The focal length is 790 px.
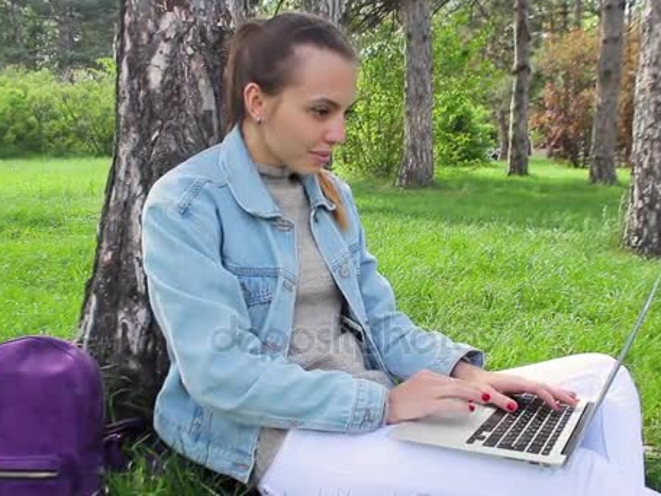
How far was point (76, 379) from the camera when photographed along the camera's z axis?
2.01 meters

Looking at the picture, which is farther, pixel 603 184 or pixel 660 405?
pixel 603 184

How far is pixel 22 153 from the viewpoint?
2375 cm

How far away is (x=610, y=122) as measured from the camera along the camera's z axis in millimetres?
14362

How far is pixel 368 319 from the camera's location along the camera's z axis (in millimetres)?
2361

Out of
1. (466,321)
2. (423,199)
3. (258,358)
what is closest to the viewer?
(258,358)

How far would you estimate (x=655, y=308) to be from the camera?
14.2 feet

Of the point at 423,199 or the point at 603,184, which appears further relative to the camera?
the point at 603,184

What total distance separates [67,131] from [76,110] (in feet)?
2.45

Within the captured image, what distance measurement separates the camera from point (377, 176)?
14.6 metres

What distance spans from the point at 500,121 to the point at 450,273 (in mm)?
30425

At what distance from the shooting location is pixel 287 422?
1807mm

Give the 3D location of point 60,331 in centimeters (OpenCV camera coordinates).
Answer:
(-126, 39, 370)

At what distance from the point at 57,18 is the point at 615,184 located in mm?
35050

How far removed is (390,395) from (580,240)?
17.2ft

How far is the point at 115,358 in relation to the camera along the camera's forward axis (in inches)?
105

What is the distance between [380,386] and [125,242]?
1.21 meters

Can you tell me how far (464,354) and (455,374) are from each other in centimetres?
7

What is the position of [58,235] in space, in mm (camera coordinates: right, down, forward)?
(-2489, -113, 7283)

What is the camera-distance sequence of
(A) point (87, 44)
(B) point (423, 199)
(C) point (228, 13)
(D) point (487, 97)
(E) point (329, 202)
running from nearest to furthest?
(E) point (329, 202) < (C) point (228, 13) < (B) point (423, 199) < (D) point (487, 97) < (A) point (87, 44)

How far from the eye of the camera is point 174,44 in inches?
102

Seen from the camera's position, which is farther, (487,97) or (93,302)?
(487,97)

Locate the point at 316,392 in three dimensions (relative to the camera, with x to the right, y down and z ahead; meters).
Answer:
(-0.03, 0.33, 1.80)
